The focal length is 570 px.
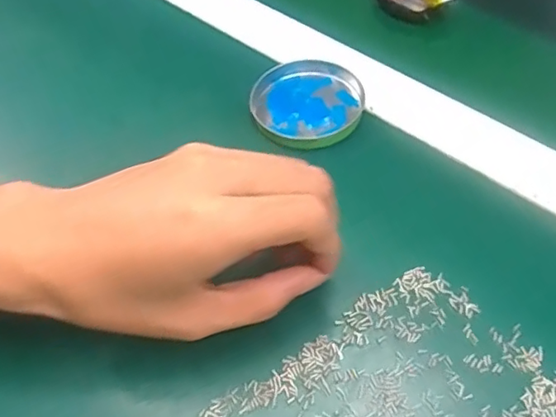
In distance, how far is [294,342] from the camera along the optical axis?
0.26 meters

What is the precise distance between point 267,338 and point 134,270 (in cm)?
8.1

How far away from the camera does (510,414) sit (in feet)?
0.77

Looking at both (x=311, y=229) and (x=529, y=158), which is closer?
(x=311, y=229)

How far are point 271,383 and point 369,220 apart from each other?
9.9 cm

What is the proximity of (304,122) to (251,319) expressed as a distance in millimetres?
142

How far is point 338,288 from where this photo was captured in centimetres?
27.3

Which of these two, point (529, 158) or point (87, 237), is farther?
point (529, 158)

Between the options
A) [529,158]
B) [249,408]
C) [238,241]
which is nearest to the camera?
[238,241]

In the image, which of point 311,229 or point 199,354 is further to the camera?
point 199,354

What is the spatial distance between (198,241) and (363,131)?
16.5cm

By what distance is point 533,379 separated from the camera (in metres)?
0.24

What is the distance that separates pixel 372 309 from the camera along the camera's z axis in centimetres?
26.4

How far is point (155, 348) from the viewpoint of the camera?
0.26m

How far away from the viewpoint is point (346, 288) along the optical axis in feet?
0.89

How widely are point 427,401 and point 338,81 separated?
198mm

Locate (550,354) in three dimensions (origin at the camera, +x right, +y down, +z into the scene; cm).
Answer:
(11.9, 6.4, 24.8)

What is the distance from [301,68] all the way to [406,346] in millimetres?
186

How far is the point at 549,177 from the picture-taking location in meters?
0.30

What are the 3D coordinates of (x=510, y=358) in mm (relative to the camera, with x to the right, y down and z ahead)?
(101, 65, 246)

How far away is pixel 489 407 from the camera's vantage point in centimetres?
23.5

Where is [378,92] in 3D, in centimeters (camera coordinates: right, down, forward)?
(6.2, -7.2, 35.3)

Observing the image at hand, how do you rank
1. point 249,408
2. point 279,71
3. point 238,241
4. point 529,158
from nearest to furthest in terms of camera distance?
point 238,241
point 249,408
point 529,158
point 279,71
